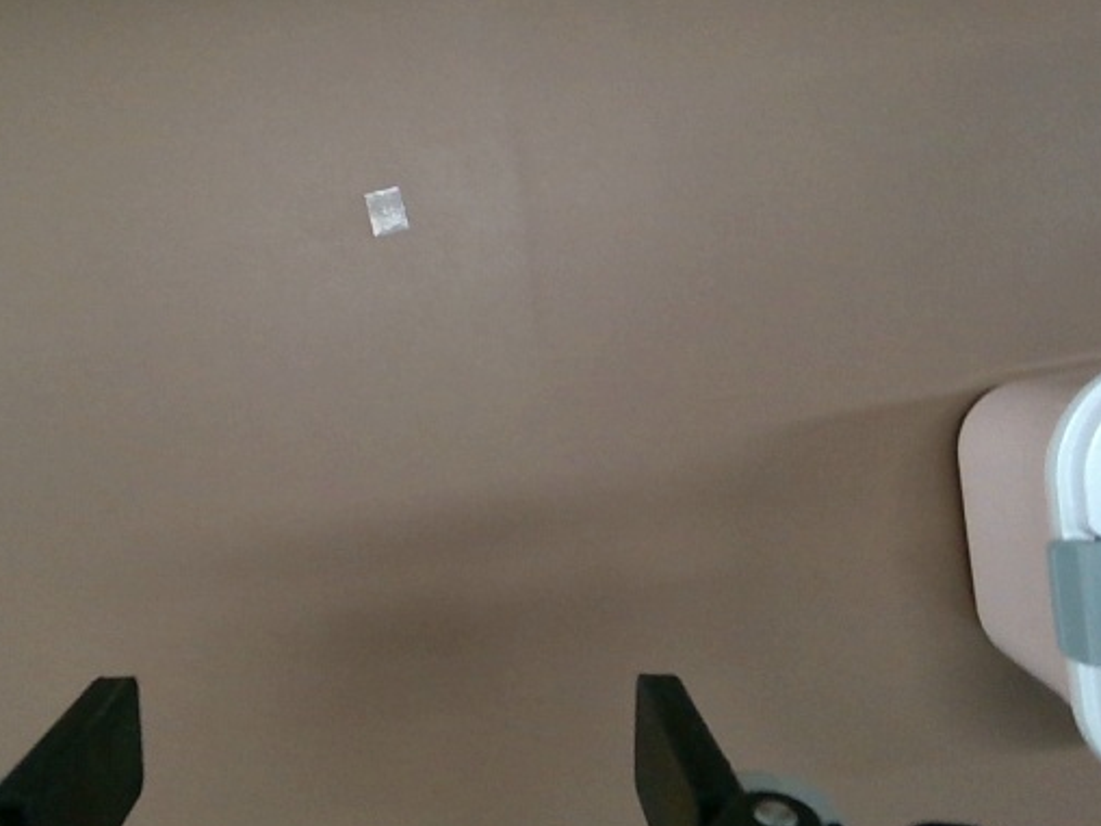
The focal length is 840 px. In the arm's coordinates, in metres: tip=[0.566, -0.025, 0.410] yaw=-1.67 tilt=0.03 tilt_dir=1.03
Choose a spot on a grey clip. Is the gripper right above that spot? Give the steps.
Grey clip: pixel (1089, 569)
Going straight down, the gripper lands at: (445, 423)
Gap right in the picture ≈ 0.333 m
Gap up in the picture ≈ -0.063 m
Picture right, in the arm's axes = (cos(yaw), sin(yaw)) = (cos(-1.67), sin(-1.67)) = (-0.099, -0.995)
Picture up, in the arm's axes = (-sin(yaw), cos(yaw)) = (0.995, -0.099)
Move = gap right * picture right + gap up * picture up = 0.333 * (-0.099, -0.995) + (-0.063) * (0.995, -0.099) = (-0.096, -0.325) m
Target = tip + move = (0.566, -0.025) + (-0.096, -0.325) = (0.470, -0.350) m
Distance to move = sqrt((-0.096)^2 + (-0.325)^2) = 0.339 m
Lined up (within 0.02 m)? 0.339 >= 0.02, so no
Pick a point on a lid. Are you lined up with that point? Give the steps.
Lid: pixel (1089, 456)
Going straight down, the gripper lands at: (445, 423)
Gap right in the picture ≈ 0.336 m
Gap up in the picture ≈ -0.006 m
Picture right, in the arm's axes = (cos(yaw), sin(yaw)) = (cos(-1.67), sin(-1.67)) = (-0.099, -0.995)
Picture up, in the arm's axes = (-sin(yaw), cos(yaw)) = (0.995, -0.099)
Move = gap right * picture right + gap up * picture up = 0.336 * (-0.099, -0.995) + (-0.006) * (0.995, -0.099) = (-0.039, -0.334) m
Target = tip + move = (0.566, -0.025) + (-0.039, -0.334) = (0.527, -0.359) m
Distance to move = sqrt((-0.039)^2 + (-0.334)^2) = 0.336 m
Lined up (within 0.02 m)? 0.336 >= 0.02, so no
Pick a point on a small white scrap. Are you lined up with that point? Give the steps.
Small white scrap: pixel (384, 204)
Going straight down, the gripper lands at: (445, 423)
Gap right in the picture ≈ -0.038 m
Gap up in the picture ≈ 0.150 m
Picture right, in the arm's axes = (cos(yaw), sin(yaw)) = (cos(-1.67), sin(-1.67)) = (-0.099, -0.995)
Picture up, in the arm's axes = (-sin(yaw), cos(yaw)) = (0.995, -0.099)
Move = gap right * picture right + gap up * picture up = -0.038 * (-0.099, -0.995) + 0.150 * (0.995, -0.099) = (0.153, 0.023) m
Target = tip + move = (0.566, -0.025) + (0.153, 0.023) = (0.719, -0.002) m
Distance to move = sqrt(0.153^2 + 0.023^2) = 0.155 m
Lined up (within 0.02 m)? 0.155 >= 0.02, so no
